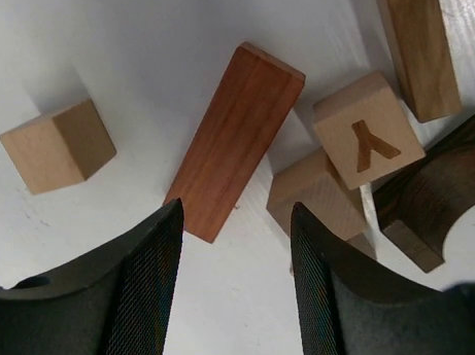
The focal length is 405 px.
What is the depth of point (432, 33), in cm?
12.6
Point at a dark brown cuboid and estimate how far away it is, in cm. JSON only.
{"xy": [416, 22], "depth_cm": 12.6}
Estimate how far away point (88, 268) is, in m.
0.086
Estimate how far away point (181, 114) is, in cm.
18.2
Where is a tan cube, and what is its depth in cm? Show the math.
Pixel: (58, 145)
Edges: (17, 169), (105, 128)
Size in the image = sqrt((105 - 17)^2 + (169 - 128)^2) = 97 px
Actual size: about 4.1 cm
Depth = focal length * actual size / size in the image = 405 * 4.1 / 97 = 17.1 cm
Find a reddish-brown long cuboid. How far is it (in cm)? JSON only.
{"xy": [234, 141], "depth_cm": 16.8}
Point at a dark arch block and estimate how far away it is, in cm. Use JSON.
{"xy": [464, 183], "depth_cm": 16.0}
